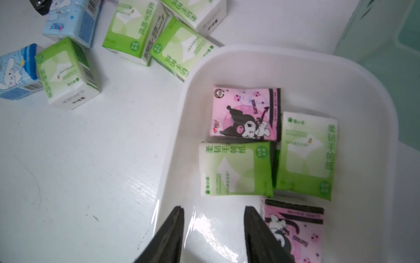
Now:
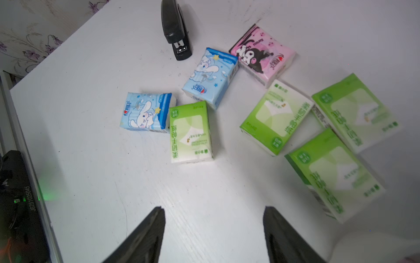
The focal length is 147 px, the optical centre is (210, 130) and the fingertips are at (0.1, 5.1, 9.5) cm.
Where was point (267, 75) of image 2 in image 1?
out of view
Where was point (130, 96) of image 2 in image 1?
out of view
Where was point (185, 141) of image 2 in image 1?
[56, 78]
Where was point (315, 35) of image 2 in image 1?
out of view
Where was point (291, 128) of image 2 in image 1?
[143, 28]
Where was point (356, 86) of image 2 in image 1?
out of view
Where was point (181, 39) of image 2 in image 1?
out of view
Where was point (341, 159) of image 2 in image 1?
[183, 36]
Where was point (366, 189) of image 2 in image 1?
[204, 51]
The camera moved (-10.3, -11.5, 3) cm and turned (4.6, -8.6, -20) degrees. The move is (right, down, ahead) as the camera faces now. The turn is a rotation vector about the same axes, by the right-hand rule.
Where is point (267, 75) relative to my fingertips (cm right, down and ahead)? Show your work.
In image 1: out of view, so can't triangulate
Estimated depth ≈ 19.0 cm
Right of the camera ≈ 7.4 cm
Down from the camera ≈ -6.7 cm
Offset = (right, down, depth) - fingertips = (7.4, -6.7, 19.0) - (0.1, 5.1, 9.5) = (7.3, -11.8, 9.5) cm
Between the fingers? no
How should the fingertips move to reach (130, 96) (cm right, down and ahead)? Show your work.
In image 1: out of view, so can't triangulate
Estimated depth ≈ 22.3 cm
Right of the camera ≈ -12.1 cm
Down from the camera ≈ -4.9 cm
Offset = (right, down, depth) - fingertips = (-12.1, -4.9, 22.3) - (0.1, 5.1, 9.5) = (-12.2, -10.0, 12.8) cm
Between the fingers? no
